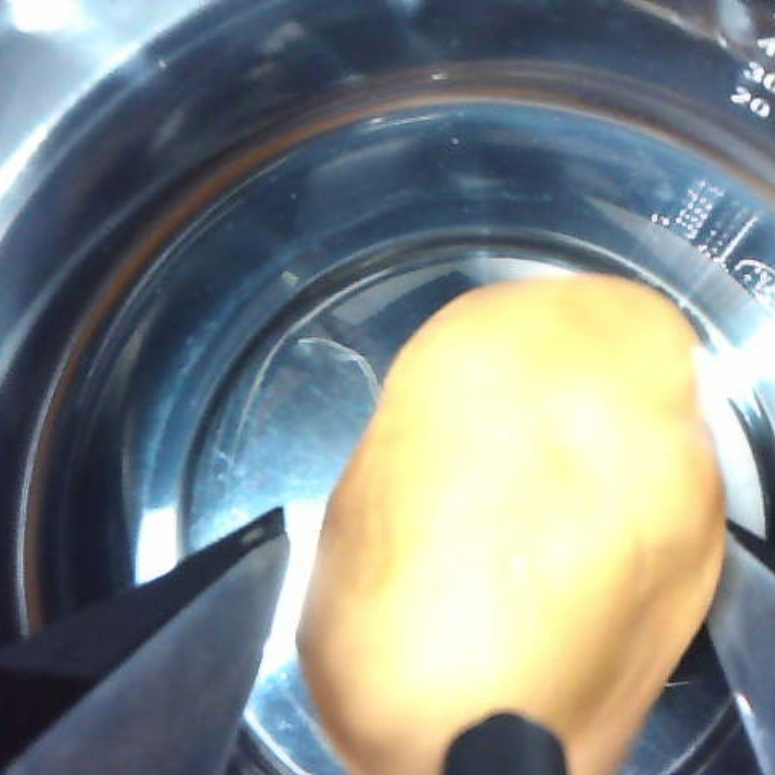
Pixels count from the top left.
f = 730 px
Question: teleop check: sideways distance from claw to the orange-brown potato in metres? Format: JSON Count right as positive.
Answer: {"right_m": 0.004}

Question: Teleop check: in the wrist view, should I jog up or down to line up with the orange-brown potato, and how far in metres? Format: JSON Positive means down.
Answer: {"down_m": -0.024}

